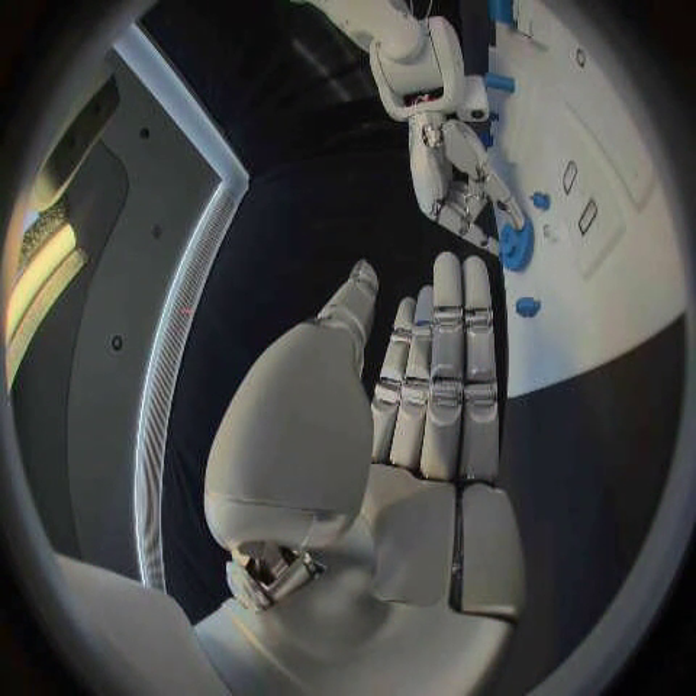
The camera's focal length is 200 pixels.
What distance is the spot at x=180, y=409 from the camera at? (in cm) 103.3 cm
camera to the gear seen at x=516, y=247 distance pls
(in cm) 19.2 cm
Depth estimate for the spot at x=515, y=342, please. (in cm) 20.8 cm
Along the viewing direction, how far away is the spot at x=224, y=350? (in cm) 101.1 cm
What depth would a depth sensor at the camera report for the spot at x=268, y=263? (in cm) 104.7 cm
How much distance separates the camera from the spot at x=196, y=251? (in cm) 122.5 cm
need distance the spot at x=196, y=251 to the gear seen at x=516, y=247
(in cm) 186.0 cm
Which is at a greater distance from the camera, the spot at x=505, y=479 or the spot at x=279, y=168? The spot at x=279, y=168
